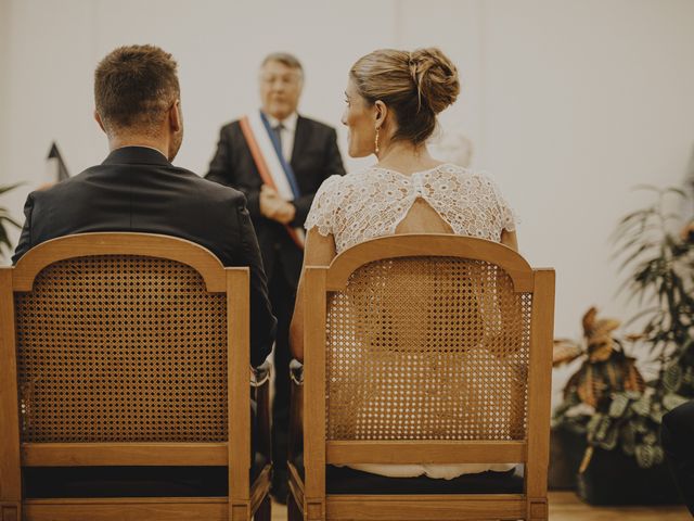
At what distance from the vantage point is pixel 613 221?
4.09 m

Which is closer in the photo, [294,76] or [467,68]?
[294,76]

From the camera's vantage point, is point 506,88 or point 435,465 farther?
point 506,88

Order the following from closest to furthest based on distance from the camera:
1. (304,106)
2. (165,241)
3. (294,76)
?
1. (165,241)
2. (294,76)
3. (304,106)

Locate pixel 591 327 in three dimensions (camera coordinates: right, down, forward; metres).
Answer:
(1.01, 0.28, 2.99)

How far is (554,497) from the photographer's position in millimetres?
2951

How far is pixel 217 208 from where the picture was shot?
4.76 ft

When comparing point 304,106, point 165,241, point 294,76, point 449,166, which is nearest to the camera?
point 165,241

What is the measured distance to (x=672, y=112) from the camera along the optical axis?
4102mm

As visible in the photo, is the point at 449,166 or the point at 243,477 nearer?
the point at 243,477

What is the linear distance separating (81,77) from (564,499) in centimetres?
315

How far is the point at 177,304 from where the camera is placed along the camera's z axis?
1321 millimetres

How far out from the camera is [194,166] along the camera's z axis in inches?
155

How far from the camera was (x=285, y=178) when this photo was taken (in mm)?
3166

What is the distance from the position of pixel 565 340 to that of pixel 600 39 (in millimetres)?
1953

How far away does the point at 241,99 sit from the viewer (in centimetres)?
391

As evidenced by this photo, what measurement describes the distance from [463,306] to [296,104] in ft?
6.96

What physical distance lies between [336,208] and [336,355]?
0.37 m

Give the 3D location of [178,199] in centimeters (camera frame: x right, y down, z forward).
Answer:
(-34, -12, 144)

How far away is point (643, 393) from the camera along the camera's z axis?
2.88 metres

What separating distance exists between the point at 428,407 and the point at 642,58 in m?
3.39

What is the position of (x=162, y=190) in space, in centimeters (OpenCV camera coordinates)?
(-37, -14, 144)

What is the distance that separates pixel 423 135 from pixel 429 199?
19cm
